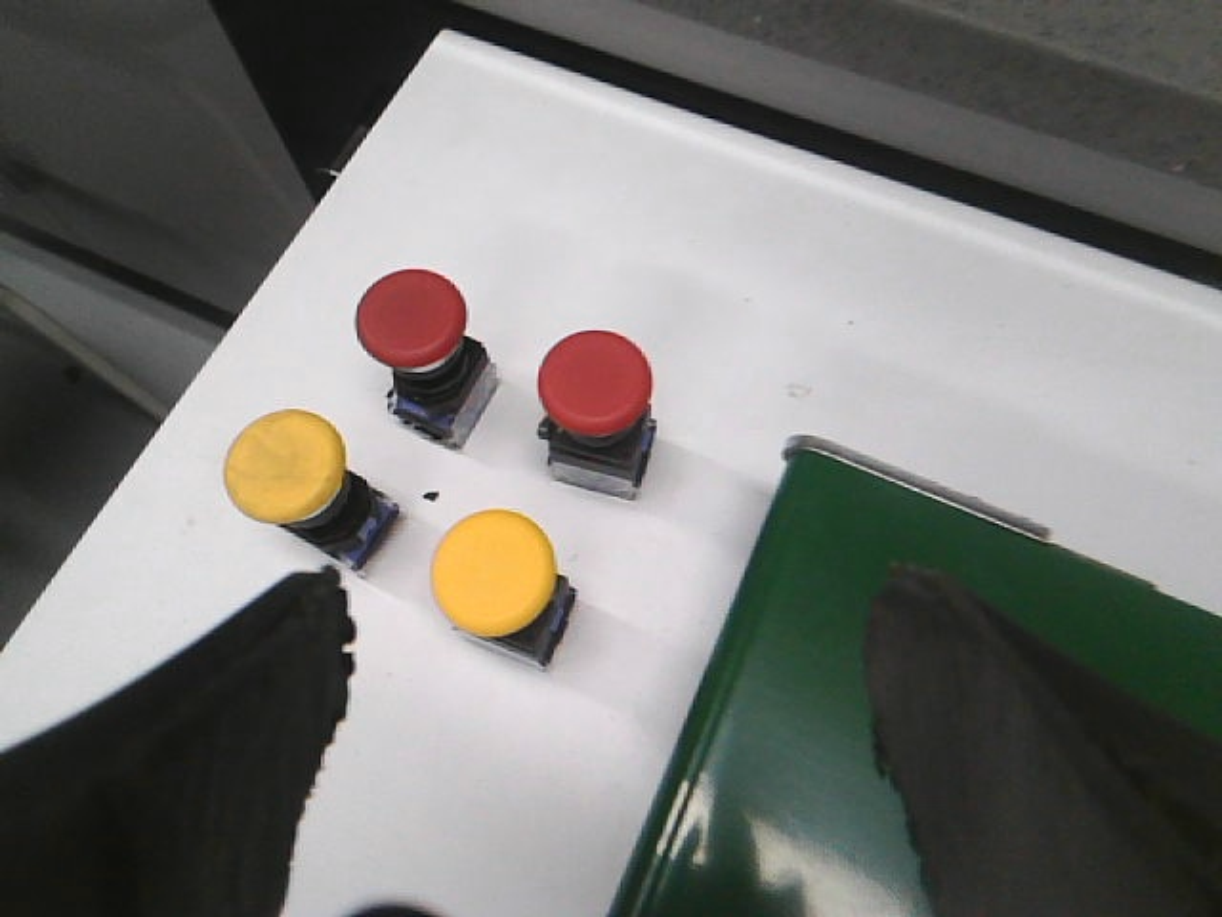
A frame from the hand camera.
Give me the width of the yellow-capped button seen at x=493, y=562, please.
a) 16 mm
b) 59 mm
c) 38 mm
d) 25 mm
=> c
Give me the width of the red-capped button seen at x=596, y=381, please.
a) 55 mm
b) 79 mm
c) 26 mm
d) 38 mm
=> d
